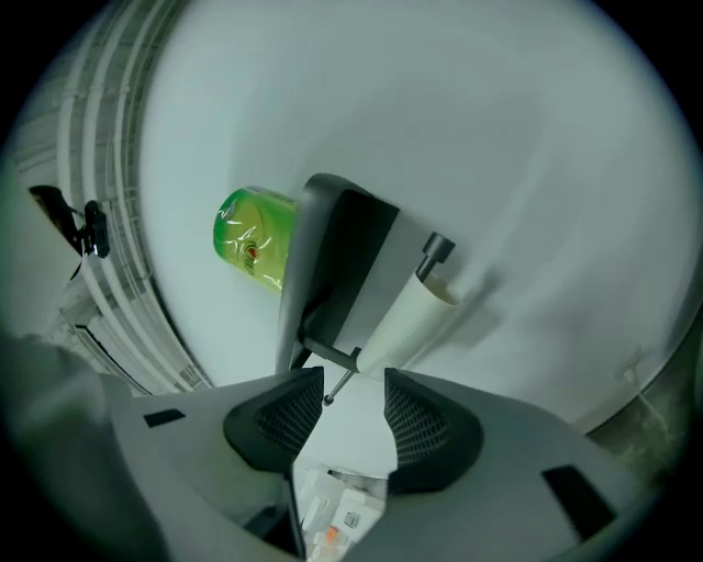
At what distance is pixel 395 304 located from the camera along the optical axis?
114mm

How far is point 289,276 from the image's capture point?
107 mm

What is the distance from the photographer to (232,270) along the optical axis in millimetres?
292

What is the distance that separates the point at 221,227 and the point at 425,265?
0.171 m

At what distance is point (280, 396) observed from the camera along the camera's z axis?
64mm

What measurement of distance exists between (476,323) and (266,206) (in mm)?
250

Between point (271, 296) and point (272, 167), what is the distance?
0.668 feet

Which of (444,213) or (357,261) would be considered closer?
(444,213)

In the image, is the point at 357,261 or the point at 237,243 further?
the point at 357,261

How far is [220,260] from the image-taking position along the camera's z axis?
29.6 centimetres

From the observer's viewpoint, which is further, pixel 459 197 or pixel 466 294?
pixel 466 294

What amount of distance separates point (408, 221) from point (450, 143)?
0.083 m

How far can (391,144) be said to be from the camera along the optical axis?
12.5 cm

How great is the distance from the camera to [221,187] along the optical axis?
0.699 ft

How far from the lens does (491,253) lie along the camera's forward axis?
0.133 m

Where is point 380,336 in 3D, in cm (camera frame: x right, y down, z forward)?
(2.2, 4.1, 12.3)

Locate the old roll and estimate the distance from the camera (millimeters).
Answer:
(403, 319), 106 millimeters

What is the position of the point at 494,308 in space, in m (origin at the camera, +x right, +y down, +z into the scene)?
(0.162, 0.030, 0.152)
